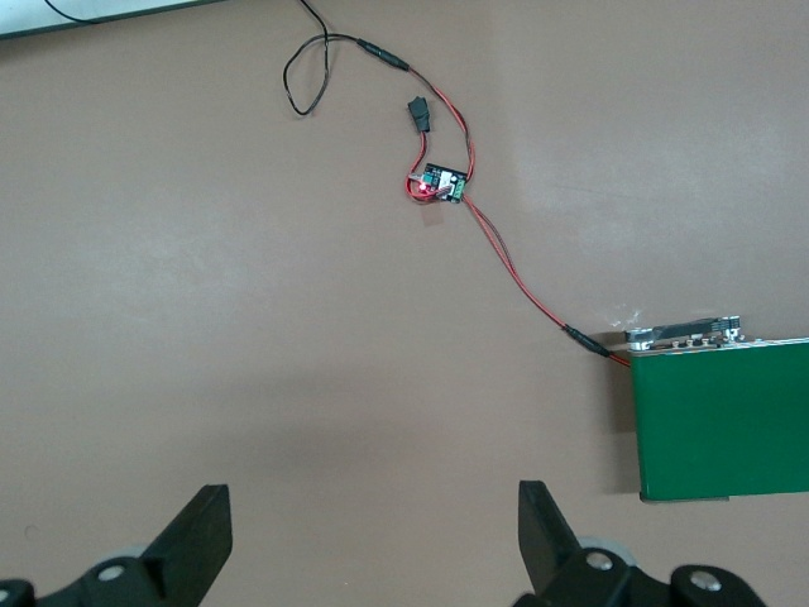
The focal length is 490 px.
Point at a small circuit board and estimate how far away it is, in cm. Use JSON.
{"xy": [448, 182], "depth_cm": 55.7}
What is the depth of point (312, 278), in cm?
59.4
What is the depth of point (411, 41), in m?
0.564
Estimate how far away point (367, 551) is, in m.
0.606
